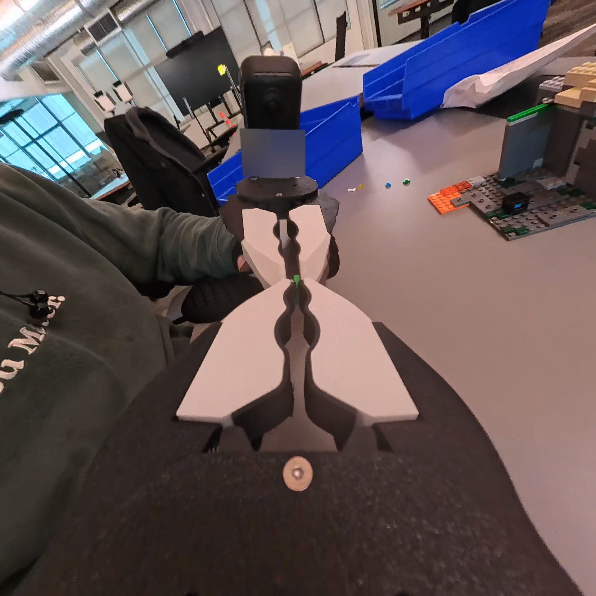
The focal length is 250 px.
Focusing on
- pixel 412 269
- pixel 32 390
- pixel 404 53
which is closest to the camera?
pixel 32 390

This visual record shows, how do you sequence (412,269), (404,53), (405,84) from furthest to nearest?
(404,53), (405,84), (412,269)

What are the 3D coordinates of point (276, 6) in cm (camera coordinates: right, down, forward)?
(-42.9, -580.6, 497.2)

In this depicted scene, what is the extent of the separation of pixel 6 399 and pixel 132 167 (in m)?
1.273

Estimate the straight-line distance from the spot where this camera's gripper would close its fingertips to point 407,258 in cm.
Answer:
19.5

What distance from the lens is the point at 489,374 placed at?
179 millimetres

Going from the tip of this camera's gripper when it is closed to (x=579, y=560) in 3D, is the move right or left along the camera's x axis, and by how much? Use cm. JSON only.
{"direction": "right", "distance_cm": 13.0}

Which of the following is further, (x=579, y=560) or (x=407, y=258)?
(x=407, y=258)

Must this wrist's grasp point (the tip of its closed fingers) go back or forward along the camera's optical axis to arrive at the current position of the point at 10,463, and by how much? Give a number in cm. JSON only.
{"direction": "forward", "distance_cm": 1.9}

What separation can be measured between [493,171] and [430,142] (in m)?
0.172

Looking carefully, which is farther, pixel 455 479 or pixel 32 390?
pixel 32 390

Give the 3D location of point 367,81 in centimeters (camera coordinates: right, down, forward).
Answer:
(17.8, -55.5, 64.1)

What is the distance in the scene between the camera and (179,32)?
4.938 meters

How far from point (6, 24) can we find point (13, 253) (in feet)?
21.249

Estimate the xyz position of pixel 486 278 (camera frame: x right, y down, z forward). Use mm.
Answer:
(174, -18, 231)

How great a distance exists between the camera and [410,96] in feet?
1.651

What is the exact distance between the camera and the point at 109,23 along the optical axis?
15.083 feet

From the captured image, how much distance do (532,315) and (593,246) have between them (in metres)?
0.092

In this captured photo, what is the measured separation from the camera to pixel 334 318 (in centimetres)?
9.7

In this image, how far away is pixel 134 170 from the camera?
44.39 inches

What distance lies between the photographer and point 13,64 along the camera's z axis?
409.7 cm

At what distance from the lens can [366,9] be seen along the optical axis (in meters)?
4.917

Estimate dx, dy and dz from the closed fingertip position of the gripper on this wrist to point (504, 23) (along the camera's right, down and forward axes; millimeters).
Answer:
(380, -496, 315)

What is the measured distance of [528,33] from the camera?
478 millimetres

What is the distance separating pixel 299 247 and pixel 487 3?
4061 mm

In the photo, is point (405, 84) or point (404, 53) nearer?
point (405, 84)

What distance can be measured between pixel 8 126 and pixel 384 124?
7549 millimetres
